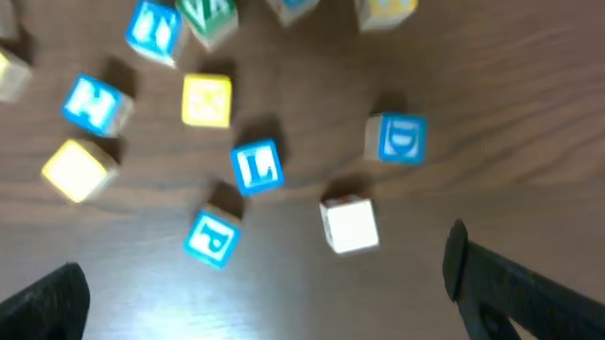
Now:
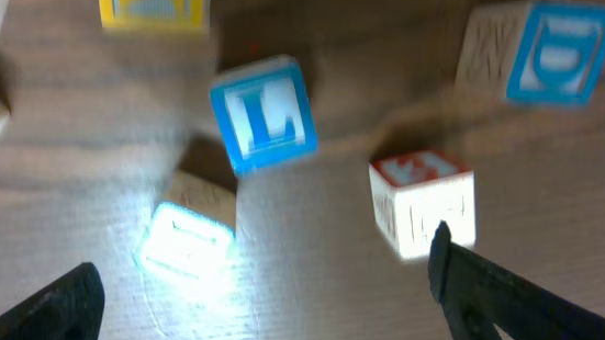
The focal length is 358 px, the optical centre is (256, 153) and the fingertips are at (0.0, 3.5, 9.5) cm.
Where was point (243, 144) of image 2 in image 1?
[246, 180]
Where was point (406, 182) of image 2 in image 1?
[333, 204]
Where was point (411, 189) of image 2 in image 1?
[335, 207]
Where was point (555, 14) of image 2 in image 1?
[396, 118]
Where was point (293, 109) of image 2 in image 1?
[272, 163]
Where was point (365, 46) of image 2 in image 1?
[313, 136]
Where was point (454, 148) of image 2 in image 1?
[368, 193]
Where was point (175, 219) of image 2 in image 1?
[207, 222]
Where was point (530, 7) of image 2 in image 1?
[383, 115]
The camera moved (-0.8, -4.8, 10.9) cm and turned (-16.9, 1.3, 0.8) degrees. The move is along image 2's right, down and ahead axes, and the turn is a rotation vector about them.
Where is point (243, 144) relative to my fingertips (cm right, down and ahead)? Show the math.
Same point in image 1: (246, 180)
Lens distortion: small
With the camera's turn undone = (246, 180) rotated by (16.9, -1.3, -0.8) degrees = (237, 73)
Parallax in y = 73 - 144 = -71 px
Pixels from centre = 73 - 153 = -80 px
Depth = (focal length * move down - pixels from centre * move ahead) / parallax = (358 * (-4.8) - (-80) * 10.9) / (-71) = (-1718.4 - (-872)) / (-71) = -846.4 / (-71) = 11.9 cm
Right of the camera = (x - centre x) * depth / focal length = (243 - 256) * 11.9 / 358 = -0.4 cm
Down from the camera = (y - centre y) * depth / focal length = (144 - 153) * 11.9 / 358 = -0.3 cm
From the fingertips = (right, down, depth) - fingertips = (-0.4, -0.3, 11.9) - (0.0, 3.5, 9.5) = (-0.4, -3.8, 2.4) cm
Is that point where the fingertips would close? no
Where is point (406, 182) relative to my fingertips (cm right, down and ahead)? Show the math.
Same point in image 1: (333, 204)
Lens distortion: small
With the camera's turn undone = (333, 204) rotated by (16.9, -1.3, -0.8) degrees = (325, 97)
Parallax in y = 97 - 182 = -85 px
Pixels from centre = 97 - 153 = -56 px
Depth = (focal length * move down - pixels from centre * move ahead) / parallax = (358 * (-4.8) - (-56) * 10.9) / (-85) = (-1718.4 - (-610.4)) / (-85) = -1108 / (-85) = 13.0 cm
Right of the camera = (x - centre x) * depth / focal length = (406 - 256) * 13.0 / 358 = 5.4 cm
Down from the camera = (y - centre y) * depth / focal length = (182 - 153) * 13.0 / 358 = 1.1 cm
From the fingertips = (right, down, depth) - fingertips = (5.4, 1.1, 13.0) - (0.0, 3.5, 9.5) = (5.4, -2.4, 3.5) cm
Is that point where the fingertips would close? no
